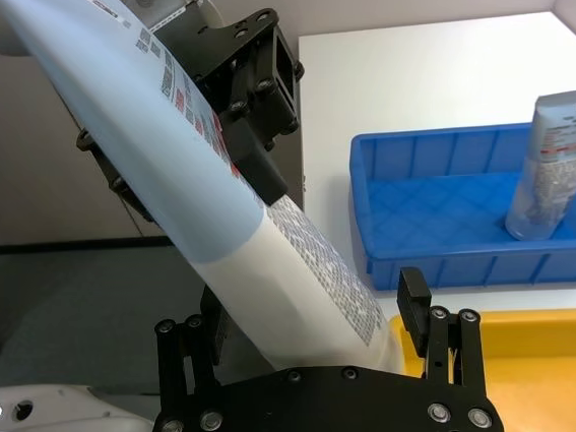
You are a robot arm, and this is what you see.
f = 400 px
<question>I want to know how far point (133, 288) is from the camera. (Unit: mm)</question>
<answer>1290 millimeters.</answer>
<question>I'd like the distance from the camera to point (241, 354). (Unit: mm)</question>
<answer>1086 millimeters.</answer>
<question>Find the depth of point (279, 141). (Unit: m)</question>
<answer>1.011 meters.</answer>
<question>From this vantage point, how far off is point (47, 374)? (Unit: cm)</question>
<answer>114.4 centimeters.</answer>
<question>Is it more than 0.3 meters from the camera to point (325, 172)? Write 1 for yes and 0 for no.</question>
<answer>1</answer>
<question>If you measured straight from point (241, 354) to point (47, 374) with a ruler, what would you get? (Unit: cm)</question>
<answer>57.1 centimeters.</answer>
